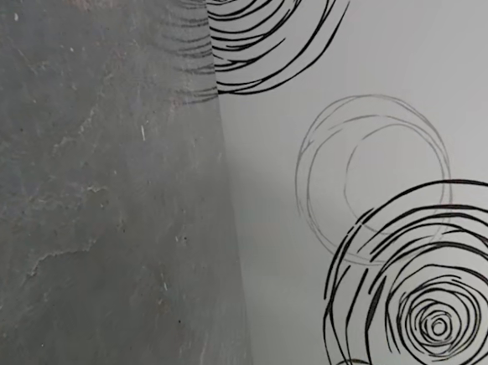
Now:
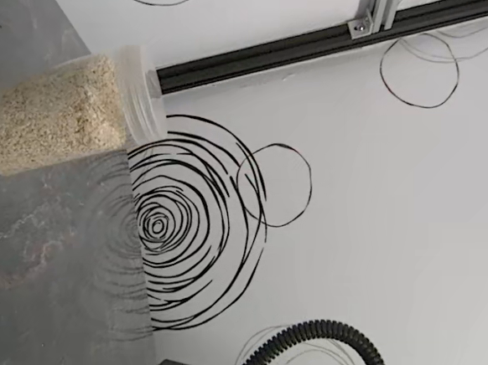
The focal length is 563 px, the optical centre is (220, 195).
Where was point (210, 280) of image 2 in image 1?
[283, 38]
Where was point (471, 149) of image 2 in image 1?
out of view
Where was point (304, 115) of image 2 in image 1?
out of view
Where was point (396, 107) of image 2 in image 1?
out of view
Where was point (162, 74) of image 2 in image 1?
out of view
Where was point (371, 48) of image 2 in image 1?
out of view
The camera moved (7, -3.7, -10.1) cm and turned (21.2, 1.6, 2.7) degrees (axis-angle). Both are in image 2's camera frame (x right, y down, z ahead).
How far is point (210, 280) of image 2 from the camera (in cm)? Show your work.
In image 1: (283, 38)
Lens distortion: small, but non-square pixels can throw off triangulation
Depth by eye ≈ 82.0 cm
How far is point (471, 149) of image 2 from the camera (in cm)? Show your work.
In image 1: out of view, so can't triangulate
Depth by eye ≈ 82.1 cm
